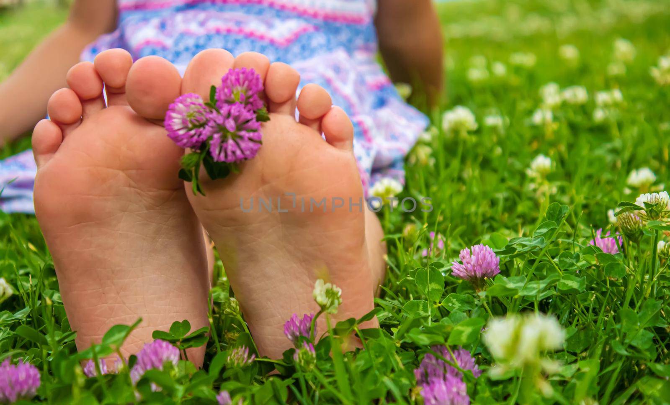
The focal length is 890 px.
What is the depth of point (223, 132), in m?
0.273
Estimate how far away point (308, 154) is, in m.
0.287
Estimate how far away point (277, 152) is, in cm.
28.5
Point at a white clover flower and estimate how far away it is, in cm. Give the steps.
Location: (522, 339)
Opposite edges: (485, 343), (564, 333)
Size in pixels = sqrt((564 - 485)**2 + (343 - 333)**2) = 80 px
Actual size ~ 2.0 cm
Distance from the camera = focal length * actual size / size in pixels = 890 * 2.0 / 80 = 22.2 cm
